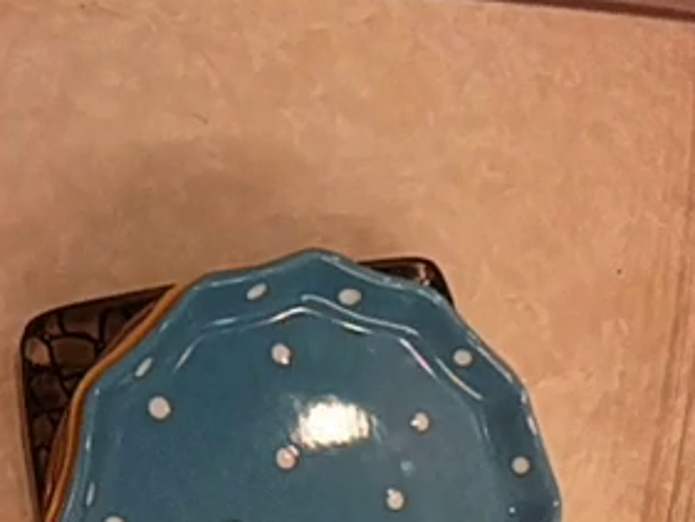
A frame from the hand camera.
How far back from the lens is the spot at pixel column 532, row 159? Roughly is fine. The spot at pixel column 532, row 159 sits about 48 cm away.
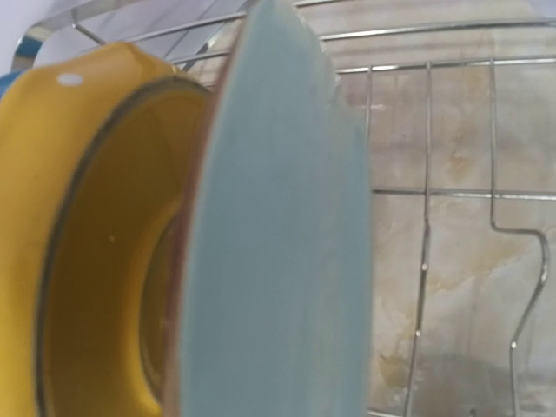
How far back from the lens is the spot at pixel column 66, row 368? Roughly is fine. The spot at pixel column 66, row 368 sits about 10 cm away.
